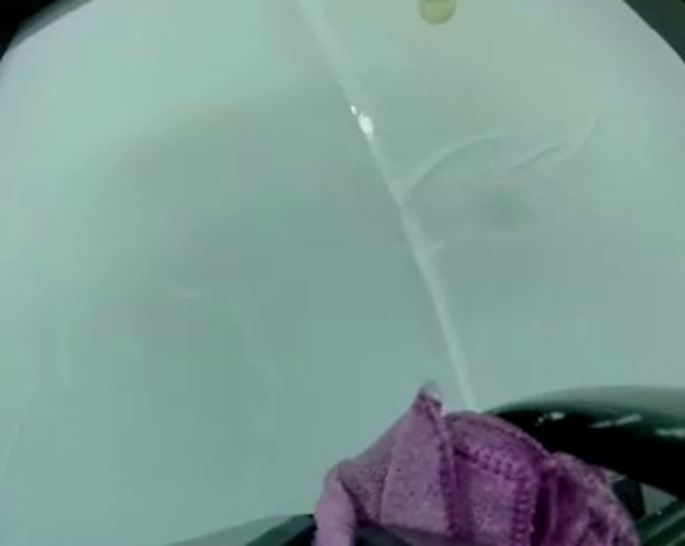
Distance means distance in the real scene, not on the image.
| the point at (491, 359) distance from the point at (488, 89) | 7.7 inches |
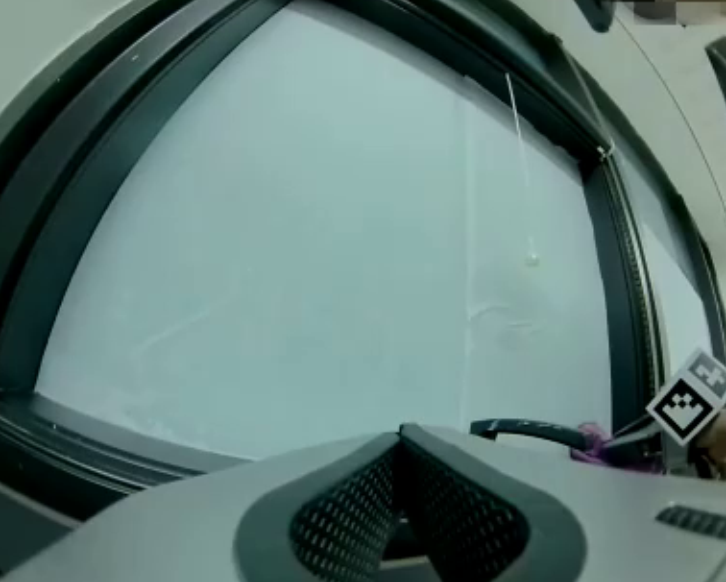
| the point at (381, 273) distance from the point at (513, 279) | 8.5 inches |
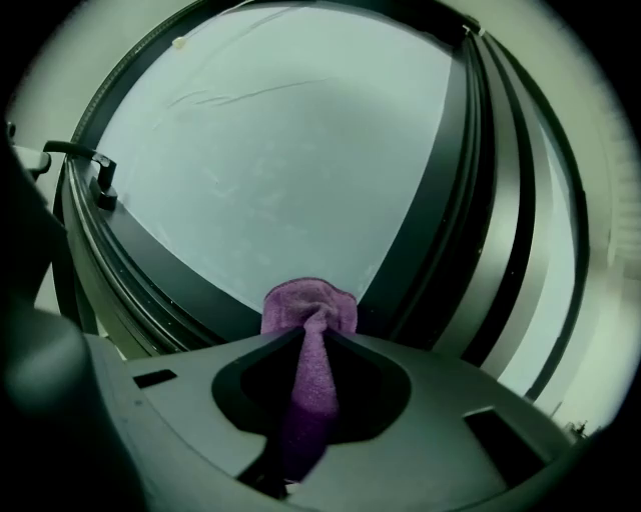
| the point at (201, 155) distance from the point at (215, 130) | 1.3 inches |
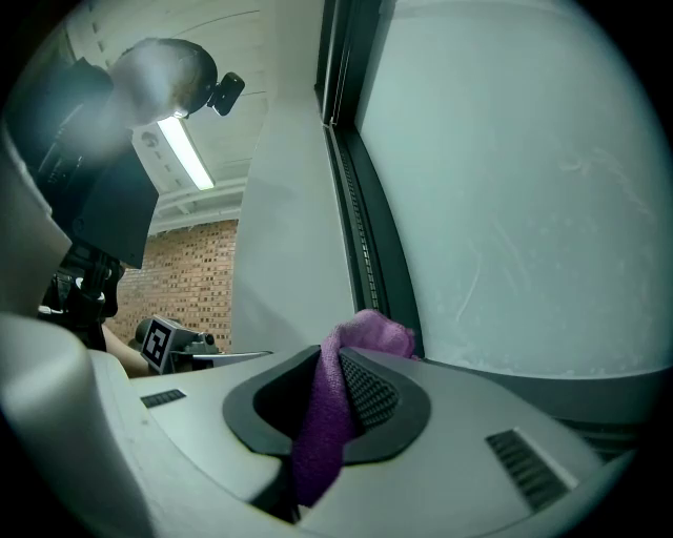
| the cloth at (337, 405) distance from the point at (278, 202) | 17.0 inches |
